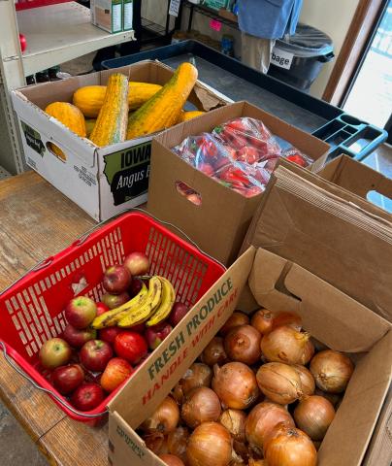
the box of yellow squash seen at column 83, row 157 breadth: 1.1 ft
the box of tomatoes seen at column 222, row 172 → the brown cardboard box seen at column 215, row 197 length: 0.5 ft
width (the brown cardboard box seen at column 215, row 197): 0.9 ft
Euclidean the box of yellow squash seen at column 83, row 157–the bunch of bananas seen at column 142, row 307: 1.2 ft
